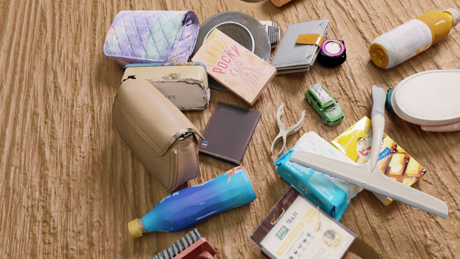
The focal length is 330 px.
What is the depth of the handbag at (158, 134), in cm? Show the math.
Endpoints: (119, 86), (197, 176)
Actual size ≈ 21.4 cm
Size in pixels = √((197 − 119)² + (176 − 86)²) = 119 px
Depth = focal length × actual size ÷ size in pixels = 330 × 21.4 ÷ 119 = 59.3 cm
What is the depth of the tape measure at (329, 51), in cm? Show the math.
Endpoints: (317, 55), (346, 55)
Actual size ≈ 6.1 cm
Size in pixels = 346 − 317 = 29 px
Depth = focal length × actual size ÷ size in pixels = 330 × 6.1 ÷ 29 = 69.4 cm
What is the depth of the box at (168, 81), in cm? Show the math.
Endpoints: (120, 81), (207, 78)
Actual size ≈ 17.5 cm
Size in pixels = √((207 − 120)² + (81 − 78)²) = 87 px
Depth = focal length × actual size ÷ size in pixels = 330 × 17.5 ÷ 87 = 66.4 cm
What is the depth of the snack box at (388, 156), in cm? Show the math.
Endpoints: (356, 122), (410, 186)
Actual size ≈ 14.8 cm
Size in pixels = √((410 − 356)² + (186 − 122)²) = 84 px
Depth = focal length × actual size ÷ size in pixels = 330 × 14.8 ÷ 84 = 58.1 cm
